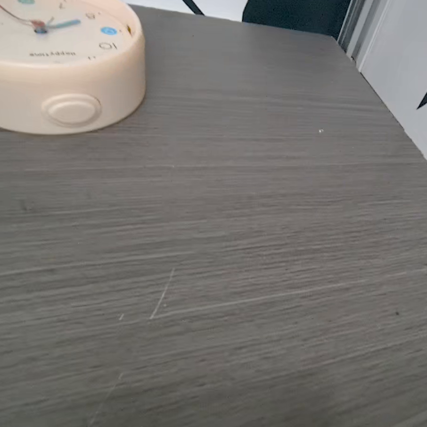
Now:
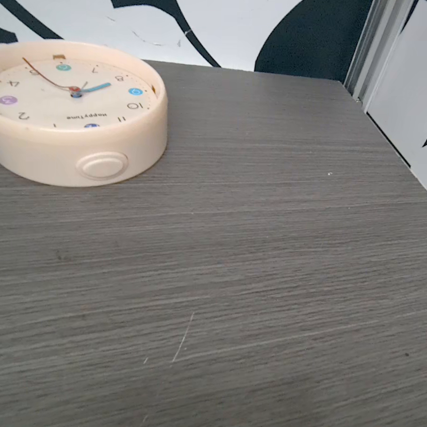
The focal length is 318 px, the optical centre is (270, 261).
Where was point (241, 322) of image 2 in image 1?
[225, 279]
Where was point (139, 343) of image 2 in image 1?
[114, 299]
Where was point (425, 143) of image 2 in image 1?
[420, 105]
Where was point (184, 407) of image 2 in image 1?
[164, 364]
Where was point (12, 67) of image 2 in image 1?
out of view
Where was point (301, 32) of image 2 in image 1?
out of view
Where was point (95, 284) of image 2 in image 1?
[65, 237]
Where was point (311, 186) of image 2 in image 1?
[301, 143]
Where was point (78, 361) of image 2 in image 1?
[47, 317]
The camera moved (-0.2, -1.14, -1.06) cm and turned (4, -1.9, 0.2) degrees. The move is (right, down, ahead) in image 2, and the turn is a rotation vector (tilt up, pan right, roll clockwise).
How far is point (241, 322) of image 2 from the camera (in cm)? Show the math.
Match in image 1: (225, 279)
Lens distortion: small, but non-square pixels can throw off triangulation
Estimated depth ≈ 17.8 cm
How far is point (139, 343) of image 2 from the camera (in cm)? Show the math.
Match in image 1: (114, 299)
Lens distortion: small, but non-square pixels can throw off triangulation
Estimated depth ≈ 15.8 cm
